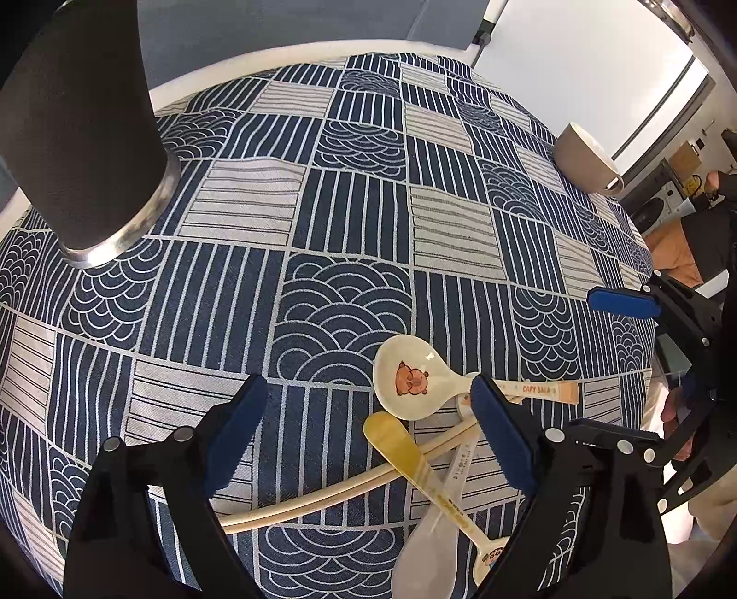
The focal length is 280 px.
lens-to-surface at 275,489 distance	10.5cm
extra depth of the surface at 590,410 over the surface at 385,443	4.7cm
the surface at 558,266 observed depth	21.1cm
